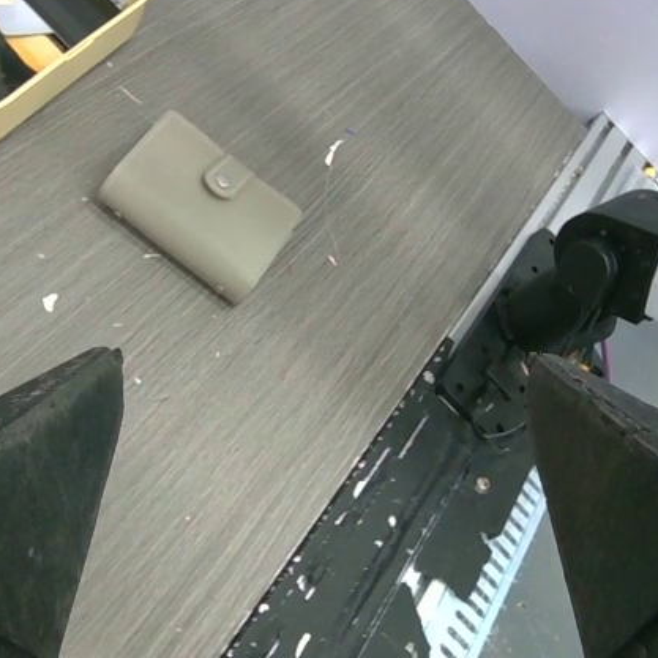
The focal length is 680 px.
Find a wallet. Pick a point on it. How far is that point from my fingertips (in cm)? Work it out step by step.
Where the fingertips would meet: pixel (323, 365), depth ~ 14.9 cm
Wallet: pixel (183, 191), depth ~ 39.9 cm
Forward = object depth - fingertip depth = 39.9 - 14.9 = 25.0 cm
Right of the fingertips ~ -8.6 cm
Down from the fingertips ~ -7.2 cm
Straight-line distance = sqrt(forward**2 + right**2 + down**2) = sqrt(25.0**2 + (-8.6)**2 + (-7.2)**2) = 27.4 cm
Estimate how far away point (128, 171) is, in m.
0.389
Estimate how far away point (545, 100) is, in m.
0.671
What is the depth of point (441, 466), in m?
0.445
